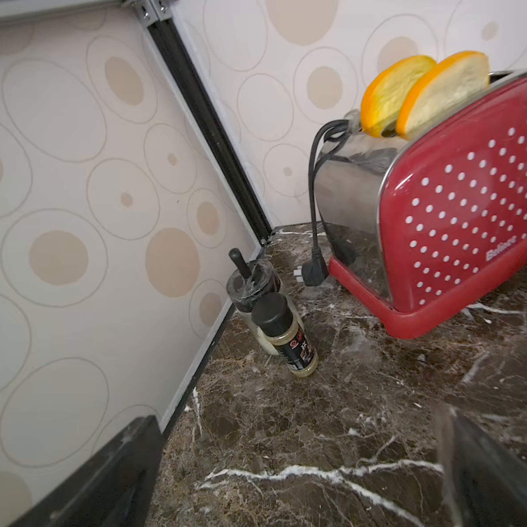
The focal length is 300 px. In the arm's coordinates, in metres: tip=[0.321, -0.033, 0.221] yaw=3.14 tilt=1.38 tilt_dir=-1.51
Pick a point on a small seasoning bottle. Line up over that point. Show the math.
Small seasoning bottle: pixel (273, 315)
Going straight down, the gripper lands: below the picture
Gap right in the picture: about -0.066 m
Gap up in the picture: about 0.160 m
Picture right, in the arm's axes = (cos(yaw), sin(yaw)) = (cos(3.14), sin(3.14)) = (-1.000, 0.002)
Picture up, in the arm's axes = (-sin(yaw), cos(yaw)) = (-0.002, -1.000)
Move = gap right * picture right + gap up * picture up = -0.066 * (-1.000, 0.002) + 0.160 * (-0.002, -1.000) = (0.066, -0.160) m
Goal = tip + move = (0.321, -0.033) + (0.066, -0.160) = (0.387, -0.193) m
Distance to move = sqrt(0.066^2 + (-0.160)^2) = 0.173 m
Lined up to begin with (within 0.02 m)? 0.173 >= 0.02, so no
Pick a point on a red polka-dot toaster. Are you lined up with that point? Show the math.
Red polka-dot toaster: pixel (442, 207)
Going straight down, the gripper lands: below the picture
Gap right in the picture: about 0.112 m
Gap up in the picture: about 0.193 m
Picture right, in the arm's axes = (cos(yaw), sin(yaw)) = (cos(3.14), sin(3.14)) = (-1.000, 0.002)
Picture up, in the arm's axes = (-sin(yaw), cos(yaw)) = (-0.002, -1.000)
Move = gap right * picture right + gap up * picture up = 0.112 * (-1.000, 0.002) + 0.193 * (-0.002, -1.000) = (-0.112, -0.193) m
Goal = tip + move = (0.321, -0.033) + (-0.112, -0.193) = (0.209, -0.226) m
Distance to move = sqrt((-0.112)^2 + (-0.193)^2) = 0.223 m
Lined up (within 0.02 m)? 0.223 >= 0.02, so no
